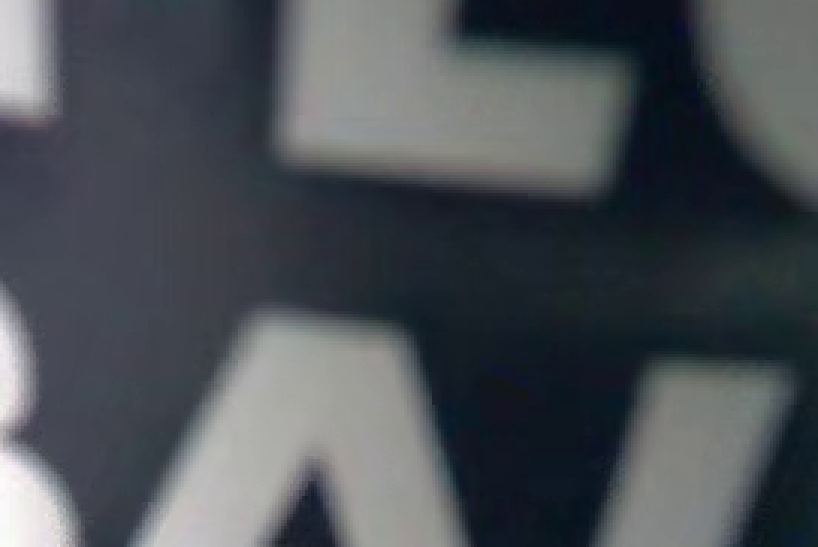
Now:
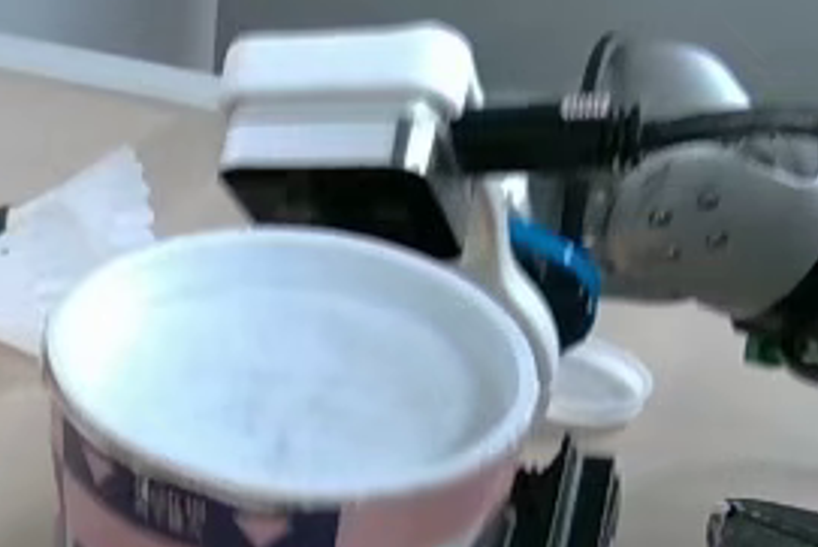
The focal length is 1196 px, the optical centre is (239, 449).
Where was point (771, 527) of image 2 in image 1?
on the gripper
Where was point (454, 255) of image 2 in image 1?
out of view
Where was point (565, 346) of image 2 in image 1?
out of view
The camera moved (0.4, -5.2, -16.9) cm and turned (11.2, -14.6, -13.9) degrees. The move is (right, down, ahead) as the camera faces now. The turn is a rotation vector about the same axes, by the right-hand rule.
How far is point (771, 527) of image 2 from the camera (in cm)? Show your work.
In image 1: it moves with the camera, so can't triangulate
Estimated depth ≈ 9.4 cm
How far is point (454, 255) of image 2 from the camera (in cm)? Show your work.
In image 1: out of view, so can't triangulate
Estimated depth ≈ 23.8 cm
